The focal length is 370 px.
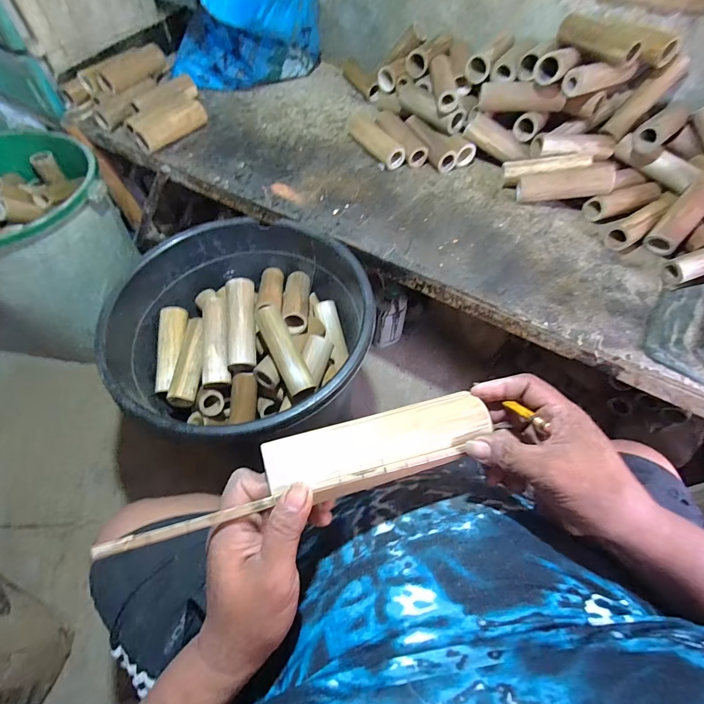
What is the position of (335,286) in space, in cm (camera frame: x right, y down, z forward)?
(-3.7, -14.5, 82.6)

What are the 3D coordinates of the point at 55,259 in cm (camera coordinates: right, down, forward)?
(-71.8, -22.4, 90.6)

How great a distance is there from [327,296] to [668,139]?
0.879 m

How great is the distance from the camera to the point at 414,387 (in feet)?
3.962

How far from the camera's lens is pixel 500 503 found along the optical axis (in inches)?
12.60

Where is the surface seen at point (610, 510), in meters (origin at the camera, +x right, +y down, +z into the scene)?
(0.172, 0.106, 0.249)

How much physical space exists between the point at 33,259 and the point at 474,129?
3.560 ft

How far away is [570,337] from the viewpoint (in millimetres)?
654

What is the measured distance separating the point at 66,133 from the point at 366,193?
0.864 m

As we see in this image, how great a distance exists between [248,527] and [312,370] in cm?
47.0

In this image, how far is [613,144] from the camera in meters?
0.879

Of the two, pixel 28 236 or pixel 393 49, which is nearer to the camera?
pixel 28 236

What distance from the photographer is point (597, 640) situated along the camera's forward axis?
23.1 cm

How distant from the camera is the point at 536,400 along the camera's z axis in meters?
0.297

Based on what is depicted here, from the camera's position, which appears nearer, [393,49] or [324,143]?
[324,143]

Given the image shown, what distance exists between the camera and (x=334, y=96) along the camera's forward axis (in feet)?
3.581

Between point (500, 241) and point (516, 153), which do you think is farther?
point (516, 153)

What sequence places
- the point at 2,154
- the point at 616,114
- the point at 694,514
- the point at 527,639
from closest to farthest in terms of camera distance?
the point at 527,639 < the point at 694,514 < the point at 616,114 < the point at 2,154

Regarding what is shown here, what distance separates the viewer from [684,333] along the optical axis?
2.150 feet

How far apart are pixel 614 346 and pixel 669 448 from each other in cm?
46.3

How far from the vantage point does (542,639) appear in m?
0.232

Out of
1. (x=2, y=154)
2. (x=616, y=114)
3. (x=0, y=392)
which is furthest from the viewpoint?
(x=0, y=392)

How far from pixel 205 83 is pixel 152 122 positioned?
0.264m
